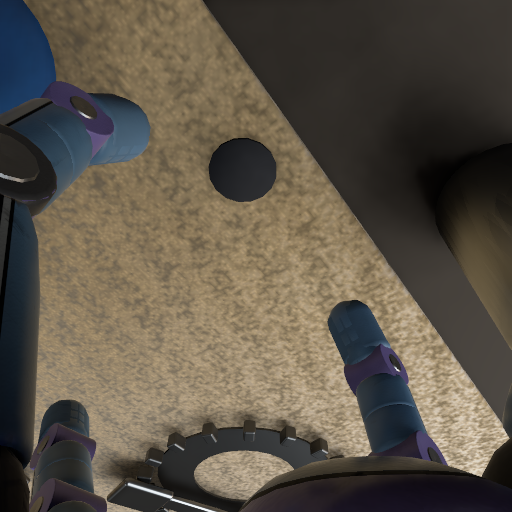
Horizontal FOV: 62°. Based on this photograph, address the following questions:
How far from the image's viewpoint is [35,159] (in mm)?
88

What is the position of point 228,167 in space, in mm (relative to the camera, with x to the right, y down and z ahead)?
(-14, -45, 215)

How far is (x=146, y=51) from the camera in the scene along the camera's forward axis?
19.1 cm

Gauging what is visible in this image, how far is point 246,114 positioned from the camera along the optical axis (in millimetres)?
207

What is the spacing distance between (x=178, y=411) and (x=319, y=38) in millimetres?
294

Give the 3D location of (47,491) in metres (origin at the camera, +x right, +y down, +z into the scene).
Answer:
(-0.074, 0.083, 0.150)

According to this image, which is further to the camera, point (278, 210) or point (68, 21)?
point (278, 210)

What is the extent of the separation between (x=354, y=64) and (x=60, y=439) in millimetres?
214

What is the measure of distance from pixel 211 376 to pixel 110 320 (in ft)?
0.290

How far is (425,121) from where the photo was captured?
0.710 ft

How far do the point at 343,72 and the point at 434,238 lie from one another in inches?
4.57

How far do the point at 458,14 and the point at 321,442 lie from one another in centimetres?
31.9

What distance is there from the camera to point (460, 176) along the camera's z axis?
0.227 m

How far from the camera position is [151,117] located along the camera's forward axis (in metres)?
0.208

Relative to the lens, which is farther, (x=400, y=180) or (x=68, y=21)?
(x=400, y=180)

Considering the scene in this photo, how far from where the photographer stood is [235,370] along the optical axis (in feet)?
1.054

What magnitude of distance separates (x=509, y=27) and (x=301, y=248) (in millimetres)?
145

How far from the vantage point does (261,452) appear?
0.390 metres

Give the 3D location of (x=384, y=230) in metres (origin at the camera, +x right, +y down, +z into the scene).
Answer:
(0.077, -0.015, 0.255)

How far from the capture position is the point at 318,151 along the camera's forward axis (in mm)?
226

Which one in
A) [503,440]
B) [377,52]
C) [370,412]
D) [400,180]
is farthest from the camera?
[503,440]

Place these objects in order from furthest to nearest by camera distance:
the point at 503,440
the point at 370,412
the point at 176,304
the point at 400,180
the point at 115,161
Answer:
the point at 503,440 → the point at 176,304 → the point at 400,180 → the point at 370,412 → the point at 115,161

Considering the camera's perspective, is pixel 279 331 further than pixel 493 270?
Yes
